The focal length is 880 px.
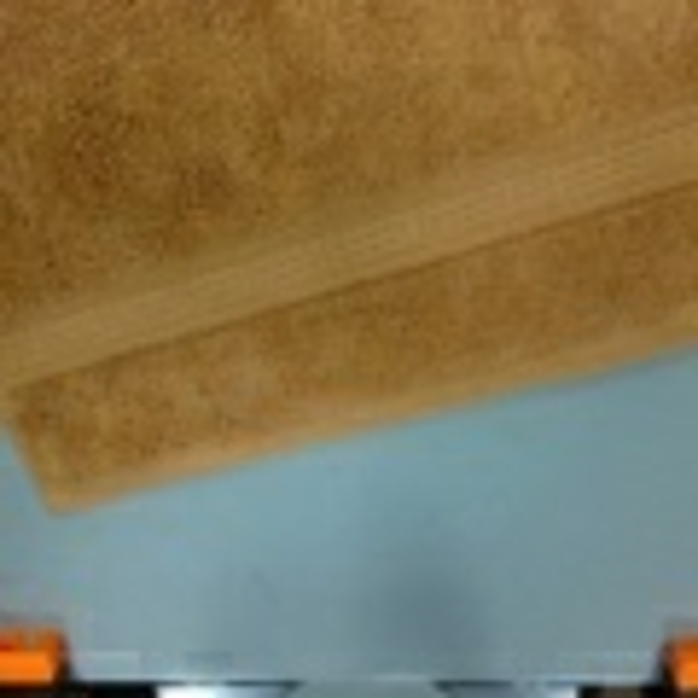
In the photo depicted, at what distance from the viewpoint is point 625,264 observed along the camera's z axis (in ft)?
1.02

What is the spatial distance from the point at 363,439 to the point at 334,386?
3.0 cm

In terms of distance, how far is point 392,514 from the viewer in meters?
0.36

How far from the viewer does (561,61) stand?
286 millimetres

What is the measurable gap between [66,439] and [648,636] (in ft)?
0.83

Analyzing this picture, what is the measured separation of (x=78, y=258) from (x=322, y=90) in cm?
10.4

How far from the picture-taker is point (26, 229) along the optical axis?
12.10 inches

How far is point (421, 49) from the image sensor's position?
0.28 metres

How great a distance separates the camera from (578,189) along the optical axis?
302 millimetres

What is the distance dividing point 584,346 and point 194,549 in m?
0.18

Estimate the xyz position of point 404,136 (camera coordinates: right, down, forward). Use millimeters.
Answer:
(9, -80, 294)

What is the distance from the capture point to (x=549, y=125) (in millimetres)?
294

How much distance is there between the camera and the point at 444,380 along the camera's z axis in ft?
1.08

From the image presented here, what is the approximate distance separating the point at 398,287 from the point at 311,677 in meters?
0.19

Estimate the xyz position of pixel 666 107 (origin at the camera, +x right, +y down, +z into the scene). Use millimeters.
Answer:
(95, -88, 292)

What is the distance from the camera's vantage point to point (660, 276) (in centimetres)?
31.3

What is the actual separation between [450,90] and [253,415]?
13.8cm

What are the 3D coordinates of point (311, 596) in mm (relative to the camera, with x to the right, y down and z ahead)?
(-28, 94, 377)
